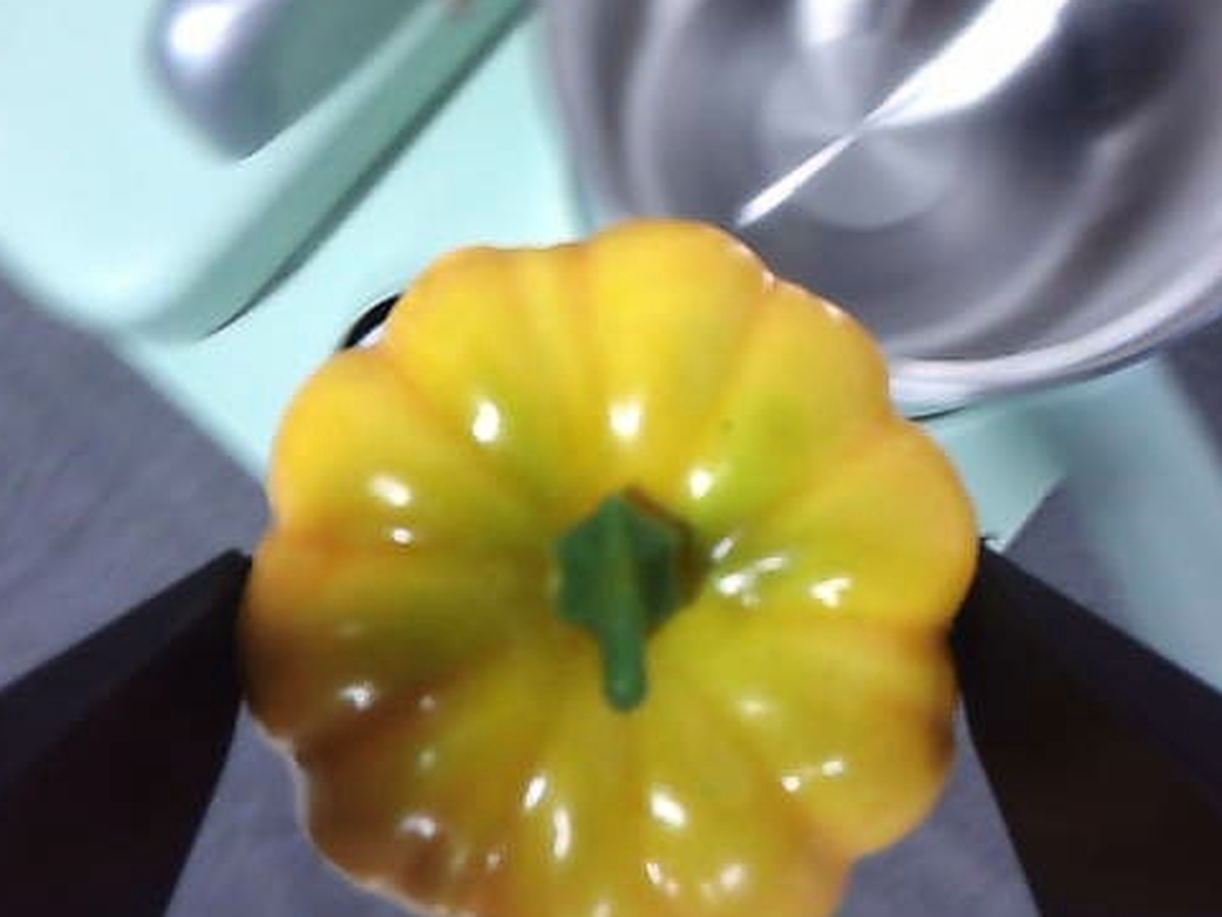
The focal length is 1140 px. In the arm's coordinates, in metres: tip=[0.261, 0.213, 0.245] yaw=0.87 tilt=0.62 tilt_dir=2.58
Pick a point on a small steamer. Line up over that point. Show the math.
Small steamer: at (963, 8)
Where the gripper would land: (607, 585)
Gap right in the picture ≈ 0.075 m
Gap up in the picture ≈ 0.141 m
Picture right, in the arm's axes = (cos(yaw), sin(yaw)) = (cos(0.87), sin(0.87)) = (0.645, 0.764)
Picture up, in the arm's axes = (-sin(yaw), cos(yaw)) = (-0.764, 0.645)
Move = gap right · picture right + gap up · picture up = 0.075 · (0.645, 0.764) + 0.141 · (-0.764, 0.645) = (-0.059, 0.148) m
Goal = tip + move = (0.261, 0.213) + (-0.059, 0.148) = (0.202, 0.361) m
Length of the move = √((-0.059)² + 0.148²) = 0.159 m
Lined up before the move (within 0.02 m)? 0.159 ≥ 0.02, so no
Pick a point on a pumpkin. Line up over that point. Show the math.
Pumpkin: at (614, 566)
Where the gripper would land: (607, 585)
Gap right in the picture ≈ 0.003 m
Gap up in the picture ≈ 0.001 m
Picture right, in the arm's axes = (cos(yaw), sin(yaw)) = (cos(0.87), sin(0.87)) = (0.645, 0.764)
Picture up, in the arm's axes = (-sin(yaw), cos(yaw)) = (-0.764, 0.645)
Move = gap right · picture right + gap up · picture up = 0.003 · (0.645, 0.764) + 0.001 · (-0.764, 0.645) = (0.001, 0.003) m
Goal = tip + move = (0.261, 0.213) + (0.001, 0.003) = (0.262, 0.216) m
Length of the move = √(0.001² + 0.003²) = 0.003 m
Lined up before the move (within 0.02 m)? 0.003 < 0.02, so yes
